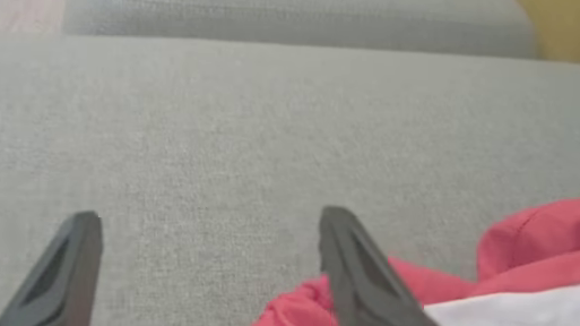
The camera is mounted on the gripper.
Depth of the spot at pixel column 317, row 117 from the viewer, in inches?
13.7
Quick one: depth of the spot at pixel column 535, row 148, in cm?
36.3
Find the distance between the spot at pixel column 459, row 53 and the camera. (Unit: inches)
26.7
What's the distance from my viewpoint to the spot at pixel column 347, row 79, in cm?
40.3
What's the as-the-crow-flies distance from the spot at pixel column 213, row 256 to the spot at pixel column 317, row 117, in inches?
5.4
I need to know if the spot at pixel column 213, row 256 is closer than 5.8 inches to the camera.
no
